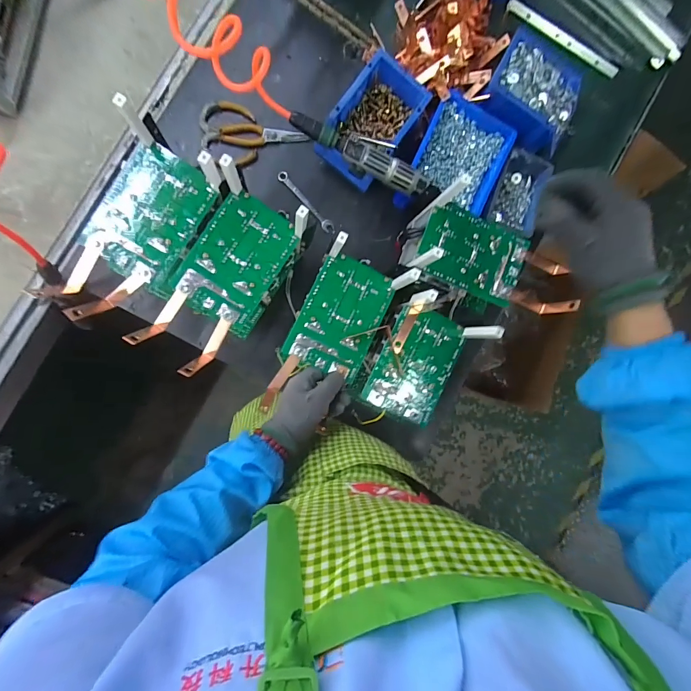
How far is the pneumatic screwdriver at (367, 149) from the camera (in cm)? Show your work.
Edges: (291, 112), (426, 189)
Actual span across the line of sight ~ 23.6 cm
Apparent span = sqrt((426 - 291)**2 + (189 - 112)**2) = 155 px
Focal length ~ 350 px
Depth = focal length * actual span / apparent span = 350 * 23.6 / 155 = 53.3 cm
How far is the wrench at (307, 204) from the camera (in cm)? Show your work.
Edges: (279, 172), (334, 234)
Actual span across the line of sight ~ 14.6 cm
Apparent span = sqrt((334 - 279)**2 + (234 - 172)**2) = 83 px
Depth = focal length * actual span / apparent span = 350 * 14.6 / 83 = 61.6 cm
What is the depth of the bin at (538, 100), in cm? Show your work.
Edges: (566, 58), (519, 145)
Actual span across the line of sight ~ 17.8 cm
Apparent span = sqrt((566 - 519)**2 + (145 - 58)**2) = 99 px
Depth = focal length * actual span / apparent span = 350 * 17.8 / 99 = 62.9 cm
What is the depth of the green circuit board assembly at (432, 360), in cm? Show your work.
Edges: (434, 289), (369, 406)
Actual span across the line of sight ~ 18.8 cm
Apparent span = sqrt((434 - 369)**2 + (406 - 289)**2) = 134 px
Depth = focal length * actual span / apparent span = 350 * 18.8 / 134 = 49.1 cm
